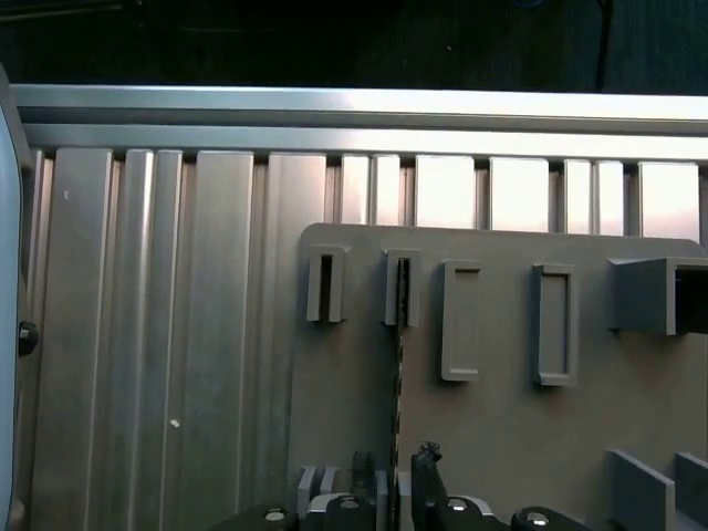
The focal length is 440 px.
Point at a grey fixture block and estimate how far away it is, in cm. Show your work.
Position in the image: (659, 299)
Endpoints: (660, 258), (660, 334)
Size in the image = 334 - 258 = 76 px
Real size: about 3.3 cm
Depth = focal length * real size / size in the image = 440 * 3.3 / 76 = 19.1 cm
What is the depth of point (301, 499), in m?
0.197
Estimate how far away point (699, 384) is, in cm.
22.1
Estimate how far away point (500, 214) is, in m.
0.230
